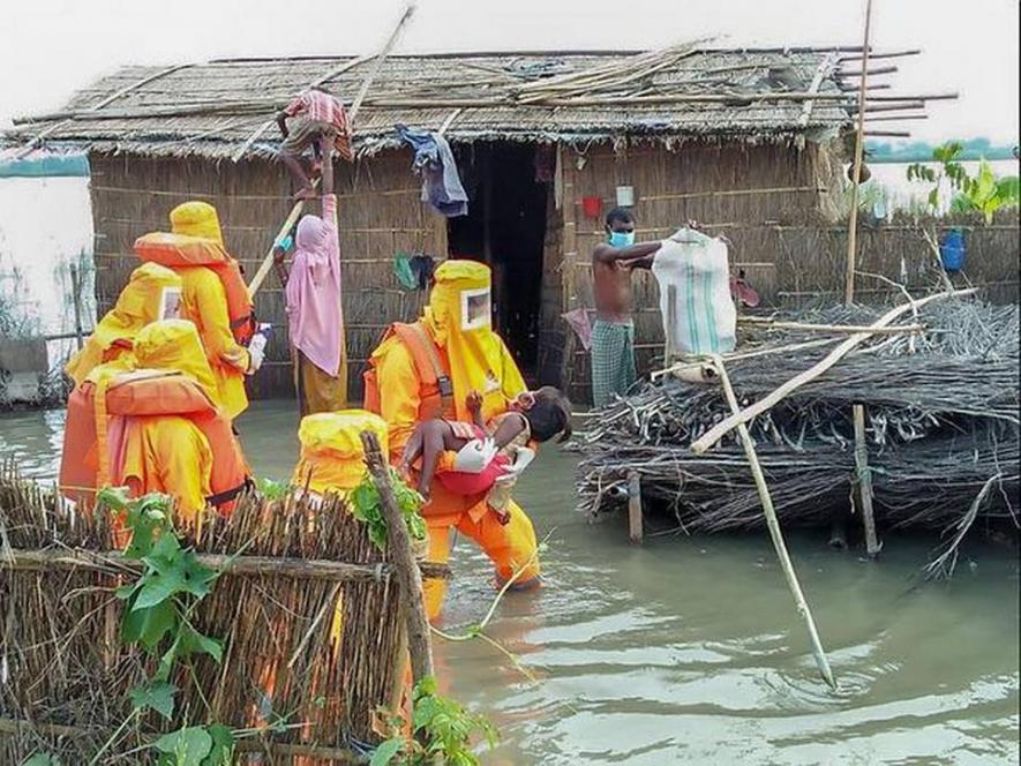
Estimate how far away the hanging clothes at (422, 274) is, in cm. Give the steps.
Opposite edges: (424, 254), (424, 289)
Actual size ≈ 30.8 cm
Apparent size = 289 - 254 = 35 px
Focal length ≈ 1260 px
Depth = focal length * actual size / apparent size = 1260 * 30.8 / 35 = 1108.8 cm
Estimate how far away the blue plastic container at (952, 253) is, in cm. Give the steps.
Opposite edges: (950, 228), (955, 273)
Actual size ≈ 37.2 cm
Apparent size = sqrt((955 - 950)^2 + (273 - 228)^2) = 45 px
Depth = focal length * actual size / apparent size = 1260 * 37.2 / 45 = 1041.6 cm
